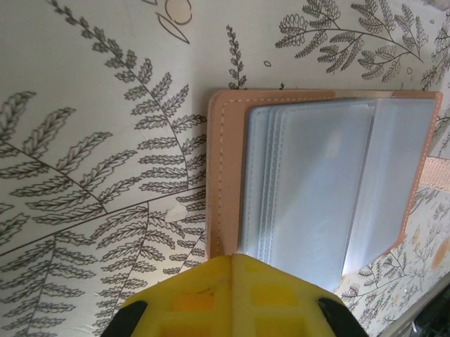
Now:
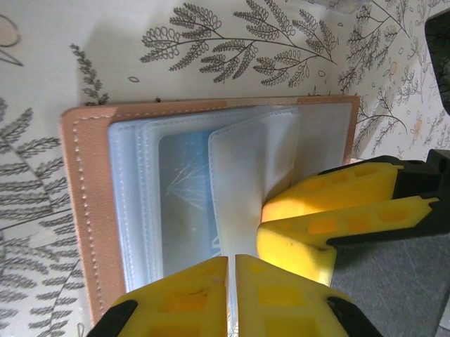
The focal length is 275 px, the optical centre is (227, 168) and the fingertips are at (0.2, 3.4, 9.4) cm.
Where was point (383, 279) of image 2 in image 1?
out of view
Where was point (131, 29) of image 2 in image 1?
[273, 14]
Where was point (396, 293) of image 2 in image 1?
out of view
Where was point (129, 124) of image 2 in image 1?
[265, 109]
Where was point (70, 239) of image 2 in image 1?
[196, 217]
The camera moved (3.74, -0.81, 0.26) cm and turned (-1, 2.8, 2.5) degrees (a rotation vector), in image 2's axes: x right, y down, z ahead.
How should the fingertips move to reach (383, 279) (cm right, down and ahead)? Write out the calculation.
Match in image 1: out of view, so can't triangulate
Depth by eye ≈ 8.4 cm
Right of the camera = (x - centre x) * depth / focal length = (383 - 227) * 8.4 / 275 = 4.8 cm
Down from the camera = (y - centre y) * depth / focal length = (279 - 168) * 8.4 / 275 = 3.4 cm
Offset = (right, down, depth) - fingertips = (4.8, 3.4, 8.4) - (0.2, 3.4, 9.4) = (4.6, 0.0, -1.0) cm
Between the fingers? maybe
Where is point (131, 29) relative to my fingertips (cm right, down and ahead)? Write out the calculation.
Match in image 1: (273, 14)
Lens distortion: small
Corrected for the turn = (273, 14) rotated by (1, -2.8, -2.5) degrees = (253, 7)
Parallax in x = 253 - 131 = 122 px
Pixels from centre = 253 - 227 = 26 px
Depth = (focal length * move right - pixels from centre * move ahead) / parallax = (275 * 3.74 - 26 * 0.26) / 122 = (1028.5 - 6.76) / 122 = 1021.74 / 122 = 8.4 cm
Right of the camera = (x - centre x) * depth / focal length = (131 - 227) * 8.4 / 275 = -2.9 cm
Down from the camera = (y - centre y) * depth / focal length = (29 - 168) * 8.4 / 275 = -4.2 cm
Offset = (right, down, depth) - fingertips = (-2.9, -4.2, 8.4) - (0.2, 3.4, 9.4) = (-3.1, -7.6, -1.0) cm
Between the fingers? no
